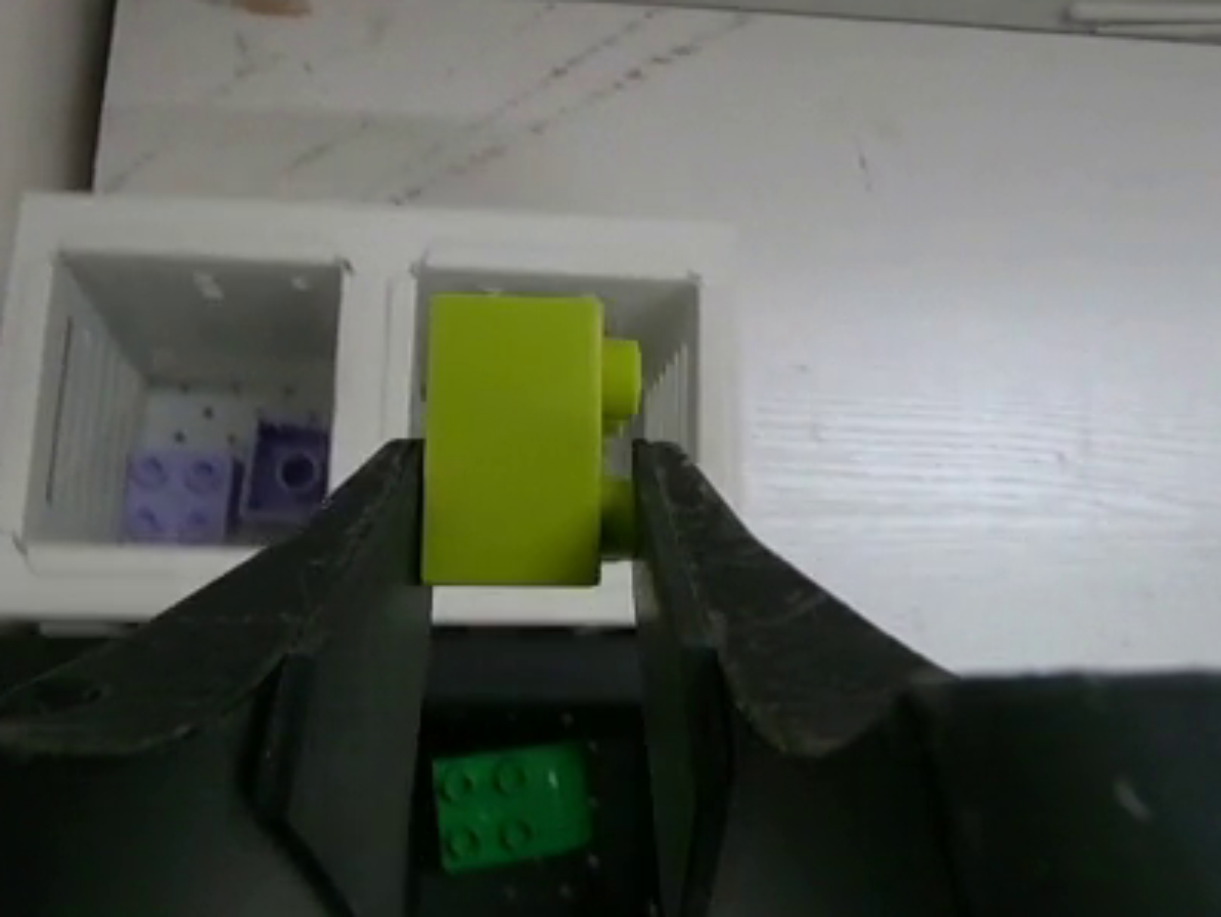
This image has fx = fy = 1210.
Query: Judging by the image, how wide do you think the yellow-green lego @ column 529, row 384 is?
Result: Just about 1.9 cm.
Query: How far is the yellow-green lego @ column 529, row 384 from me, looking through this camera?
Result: Around 13.0 cm.
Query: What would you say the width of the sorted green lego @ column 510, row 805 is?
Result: It measures about 3.2 cm.
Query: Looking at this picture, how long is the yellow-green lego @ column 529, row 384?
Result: It's about 3.1 cm long.
